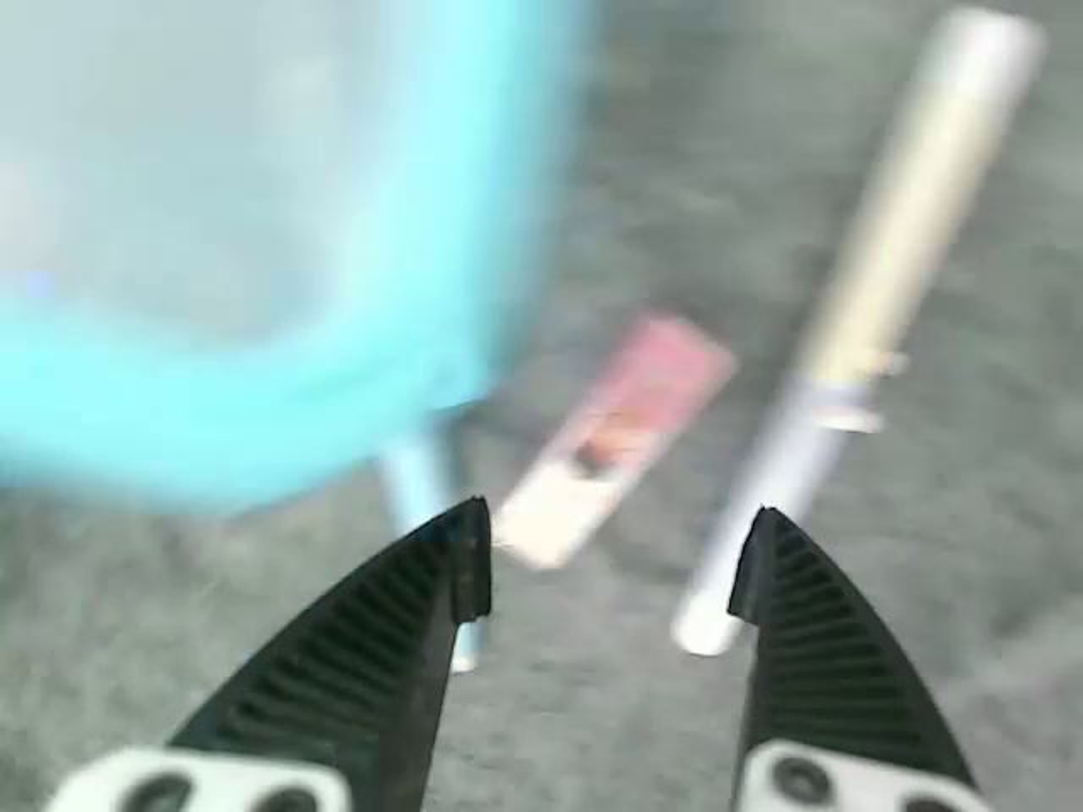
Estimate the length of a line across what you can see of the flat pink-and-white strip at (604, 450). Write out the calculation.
True span: about 6.5 cm
Endpoints: (519, 559), (700, 329)
Apparent span = sqrt((700 - 519)^2 + (559 - 329)^2) = 293 px
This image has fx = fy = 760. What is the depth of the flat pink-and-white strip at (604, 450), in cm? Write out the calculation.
Distance from the camera = focal length * true span / apparent span = 760 * 6.5 / 293 = 16.9 cm
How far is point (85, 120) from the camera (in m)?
0.15
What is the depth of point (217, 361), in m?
0.16
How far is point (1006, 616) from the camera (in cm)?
18.1
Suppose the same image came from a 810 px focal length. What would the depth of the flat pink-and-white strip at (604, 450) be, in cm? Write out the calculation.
Distance from the camera = focal length * true span / apparent span = 810 * 6.5 / 293 = 18.0 cm
